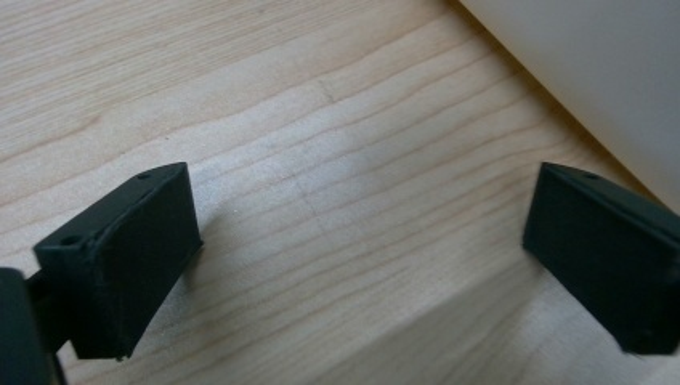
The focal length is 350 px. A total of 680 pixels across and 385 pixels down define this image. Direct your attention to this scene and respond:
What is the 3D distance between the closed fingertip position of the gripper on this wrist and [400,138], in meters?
0.019

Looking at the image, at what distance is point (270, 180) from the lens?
10.3 centimetres

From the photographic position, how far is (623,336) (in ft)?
0.208

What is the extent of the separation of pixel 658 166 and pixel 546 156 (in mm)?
30

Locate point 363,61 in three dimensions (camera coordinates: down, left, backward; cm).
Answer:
(-4.5, -0.8, -12.0)

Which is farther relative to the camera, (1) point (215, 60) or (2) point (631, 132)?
(1) point (215, 60)

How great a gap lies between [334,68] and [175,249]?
0.078 meters

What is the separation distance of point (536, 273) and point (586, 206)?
0.032 meters

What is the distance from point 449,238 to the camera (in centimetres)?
9.7

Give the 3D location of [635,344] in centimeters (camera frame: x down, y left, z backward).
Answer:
(2.7, -5.2, -6.1)

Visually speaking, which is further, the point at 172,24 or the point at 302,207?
the point at 172,24

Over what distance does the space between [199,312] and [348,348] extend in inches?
1.55

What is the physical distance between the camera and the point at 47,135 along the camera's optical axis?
4.25 inches

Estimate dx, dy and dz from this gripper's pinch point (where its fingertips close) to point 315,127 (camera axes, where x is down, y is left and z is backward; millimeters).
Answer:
(-16, 13, -2)

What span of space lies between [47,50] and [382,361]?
0.149 m

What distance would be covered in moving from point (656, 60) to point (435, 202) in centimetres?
5.9

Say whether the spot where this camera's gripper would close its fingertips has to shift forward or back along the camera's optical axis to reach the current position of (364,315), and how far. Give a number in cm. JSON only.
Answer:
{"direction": "back", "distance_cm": 1.8}

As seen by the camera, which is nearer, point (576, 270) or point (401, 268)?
point (576, 270)

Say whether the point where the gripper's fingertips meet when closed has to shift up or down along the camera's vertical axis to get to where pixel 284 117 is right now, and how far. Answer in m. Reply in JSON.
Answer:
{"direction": "up", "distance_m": 0.019}

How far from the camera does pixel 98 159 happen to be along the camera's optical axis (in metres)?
0.105

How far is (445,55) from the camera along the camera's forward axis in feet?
0.398

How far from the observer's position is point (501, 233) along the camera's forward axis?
9.8 cm

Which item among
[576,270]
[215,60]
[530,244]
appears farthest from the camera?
[215,60]

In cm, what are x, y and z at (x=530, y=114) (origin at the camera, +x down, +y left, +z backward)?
(-2.5, -6.2, -11.2)

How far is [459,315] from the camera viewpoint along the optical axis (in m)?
0.090

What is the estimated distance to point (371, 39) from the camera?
124 millimetres

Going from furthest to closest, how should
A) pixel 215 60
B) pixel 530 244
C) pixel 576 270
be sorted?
pixel 215 60 > pixel 530 244 > pixel 576 270
